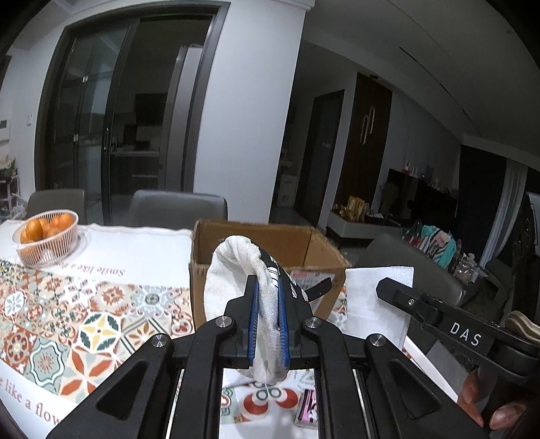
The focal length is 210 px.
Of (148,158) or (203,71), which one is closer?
(203,71)

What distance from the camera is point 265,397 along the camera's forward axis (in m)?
0.214

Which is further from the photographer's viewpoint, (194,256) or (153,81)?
(153,81)

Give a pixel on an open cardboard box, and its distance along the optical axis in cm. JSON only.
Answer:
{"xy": [298, 242], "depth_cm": 43.4}

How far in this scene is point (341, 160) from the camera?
254.2 cm

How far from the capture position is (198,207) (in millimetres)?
705

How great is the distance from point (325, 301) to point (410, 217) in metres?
3.658

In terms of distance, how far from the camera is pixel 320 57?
6.961 ft

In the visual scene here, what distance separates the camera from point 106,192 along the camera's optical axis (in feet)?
4.256

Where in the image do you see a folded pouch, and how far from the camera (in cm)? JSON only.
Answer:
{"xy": [236, 270], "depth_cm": 14.4}

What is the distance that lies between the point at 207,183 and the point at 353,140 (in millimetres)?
1945

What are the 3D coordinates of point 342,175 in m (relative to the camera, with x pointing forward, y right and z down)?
(2.555, 0.927, -0.570)

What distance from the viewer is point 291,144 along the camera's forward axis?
3.836 metres

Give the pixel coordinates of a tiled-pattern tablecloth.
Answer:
(65,321)

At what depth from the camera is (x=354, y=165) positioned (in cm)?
253.2

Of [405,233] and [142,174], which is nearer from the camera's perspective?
[405,233]

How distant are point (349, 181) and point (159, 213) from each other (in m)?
2.456

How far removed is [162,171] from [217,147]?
0.556 meters

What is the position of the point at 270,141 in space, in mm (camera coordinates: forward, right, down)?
(1450, 5, -560)

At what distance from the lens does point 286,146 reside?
387.9 cm
